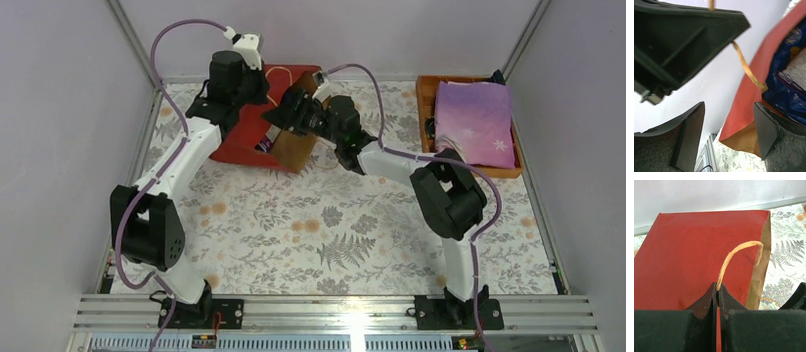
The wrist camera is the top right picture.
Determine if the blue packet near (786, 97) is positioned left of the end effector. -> Nope.
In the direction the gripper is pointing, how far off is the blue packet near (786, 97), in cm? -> 8.6 centimetres more.
